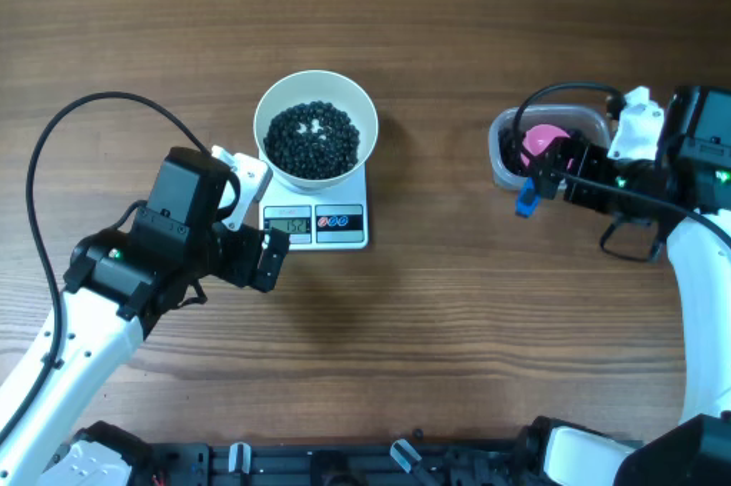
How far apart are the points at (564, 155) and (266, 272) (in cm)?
34.1
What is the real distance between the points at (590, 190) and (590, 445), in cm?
25.8
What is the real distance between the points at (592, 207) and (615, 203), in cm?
3.1
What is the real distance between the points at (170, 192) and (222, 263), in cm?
12.9
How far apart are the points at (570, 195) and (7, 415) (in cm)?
56.7
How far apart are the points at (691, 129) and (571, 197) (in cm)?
13.5
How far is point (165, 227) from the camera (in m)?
0.55
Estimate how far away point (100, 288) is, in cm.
49.6
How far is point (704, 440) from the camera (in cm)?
39.4
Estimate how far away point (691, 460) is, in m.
0.40
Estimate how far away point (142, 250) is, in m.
0.52
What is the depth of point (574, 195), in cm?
68.7
